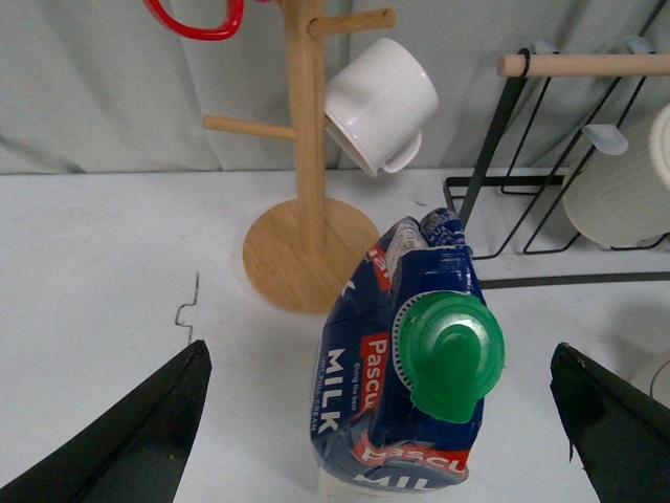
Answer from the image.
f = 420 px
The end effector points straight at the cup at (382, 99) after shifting 22 mm to the right and 24 mm up.
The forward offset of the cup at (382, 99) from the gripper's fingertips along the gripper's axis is 202 mm.
